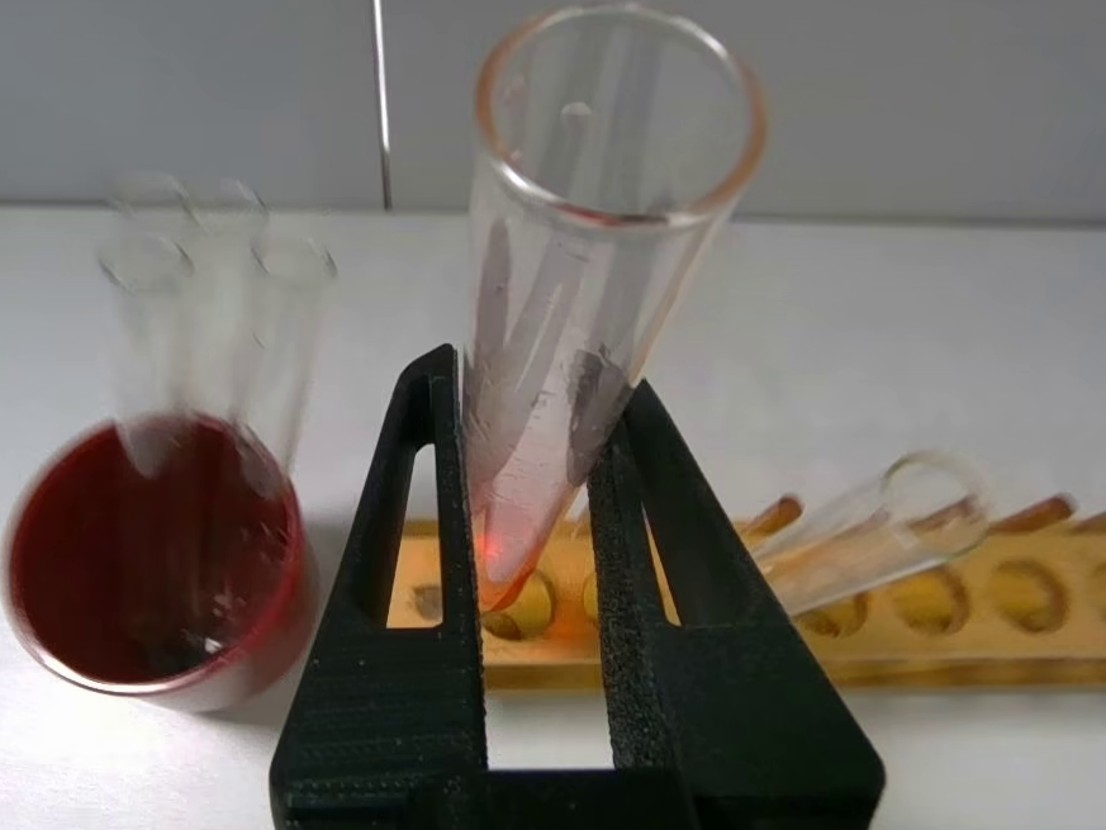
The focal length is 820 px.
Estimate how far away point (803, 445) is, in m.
0.342
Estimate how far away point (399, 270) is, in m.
0.377
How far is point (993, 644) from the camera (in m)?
0.226
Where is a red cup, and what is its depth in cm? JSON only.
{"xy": [155, 578], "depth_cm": 27.7}
